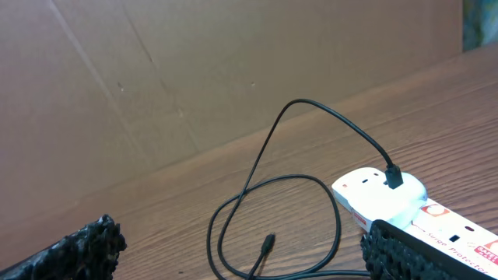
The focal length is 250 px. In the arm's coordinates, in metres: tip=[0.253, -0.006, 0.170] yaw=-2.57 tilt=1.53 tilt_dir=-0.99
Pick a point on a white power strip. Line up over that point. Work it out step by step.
White power strip: at (374, 202)
Going straight down, the gripper lands: below the picture
Error right in the picture ≈ 0.081 m
Error up in the picture ≈ 0.123 m
Picture right, in the arm's axes = (cos(yaw), sin(yaw)) = (cos(-2.57), sin(-2.57)) = (-0.841, -0.541)
Picture up, in the arm's axes = (-sin(yaw), cos(yaw)) = (0.541, -0.841)
Move = error right × picture right + error up × picture up = 0.081 × (-0.841, -0.541) + 0.123 × (0.541, -0.841) = (-0.002, -0.147) m
Goal = tip + move = (0.253, -0.006) + (-0.002, -0.147) = (0.251, -0.153) m
Length of the move = √((-0.002)² + (-0.147)²) = 0.147 m
Already lined up (within 0.02 m)? 0.147 ≥ 0.02, so no
